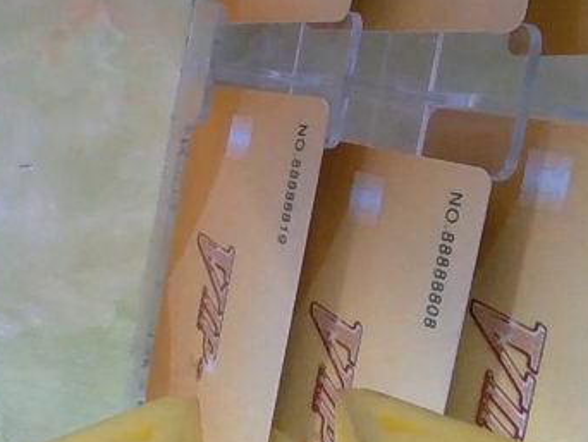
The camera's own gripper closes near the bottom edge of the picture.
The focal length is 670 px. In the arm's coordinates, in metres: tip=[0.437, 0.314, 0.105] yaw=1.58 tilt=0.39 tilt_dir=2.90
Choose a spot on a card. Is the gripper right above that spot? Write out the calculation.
Card: at (253, 164)
Going straight down, the gripper lands at: (243, 321)
Error right in the image: about 0.004 m
Error up in the image: about 0.033 m
Image right, in the arm's axes = (cos(yaw), sin(yaw)) = (cos(1.58), sin(1.58)) = (-0.009, 1.000)
Image up, in the arm's axes = (-sin(yaw), cos(yaw)) = (-1.000, -0.009)
Move = error right * image right + error up * image up = 0.004 * (-0.009, 1.000) + 0.033 * (-1.000, -0.009) = (-0.033, 0.004) m
Target = tip + move = (0.437, 0.314) + (-0.033, 0.004) = (0.404, 0.318) m
Length of the move = sqrt((-0.033)^2 + 0.004^2) = 0.033 m
Lined up (within 0.02 m)? 0.033 >= 0.02, so no
